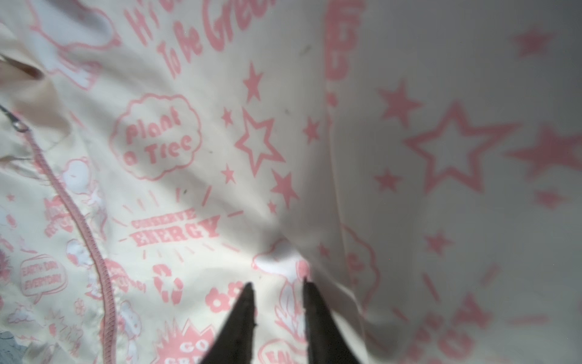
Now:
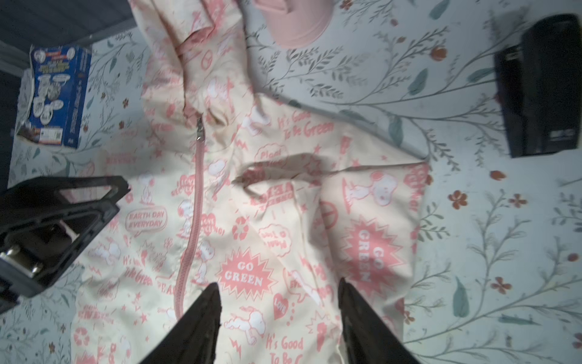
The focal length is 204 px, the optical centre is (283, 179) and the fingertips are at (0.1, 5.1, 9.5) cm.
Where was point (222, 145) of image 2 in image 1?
[57, 130]
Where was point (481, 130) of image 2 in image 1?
out of view
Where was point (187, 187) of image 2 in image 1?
[61, 220]
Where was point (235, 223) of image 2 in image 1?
[155, 274]
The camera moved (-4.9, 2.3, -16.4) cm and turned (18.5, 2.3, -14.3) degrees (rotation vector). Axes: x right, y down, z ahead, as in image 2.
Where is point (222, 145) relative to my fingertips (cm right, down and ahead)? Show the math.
Match in image 1: (57, 130)
Lens distortion: small
Corrected for the turn = (57, 130) rotated by (-18.5, -2.3, 14.3) degrees = (65, 142)
Shift in x = 65 - 222 = -157 px
Pixels from centre = 65 - 283 = -218 px
Depth = (focal length × move right - pixels from centre × move ahead) / shift = (204 × (-4.9) - (-218) × (-16.4)) / (-157) = (-999.6 - 3575.2) / (-157) = -4574.8 / (-157) = 29.1 cm
Right of the camera ≈ -8.8 cm
Down from the camera ≈ -4.5 cm
Offset = (right, down, depth) - fingertips = (-8.8, -4.5, 29.1) - (0.1, 5.1, 9.5) = (-8.9, -9.6, 19.6) cm
Would closing now pinch that exact spot? no
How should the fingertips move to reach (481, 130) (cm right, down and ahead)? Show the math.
Match in image 1: out of view, so can't triangulate
Depth ≈ 21.2 cm
Right of the camera ≈ 20.6 cm
Down from the camera ≈ -4.8 cm
Offset = (right, down, depth) - fingertips = (20.6, -4.8, 21.2) - (0.1, 5.1, 9.5) = (20.5, -9.9, 11.7) cm
Would closing now pinch that exact spot? no
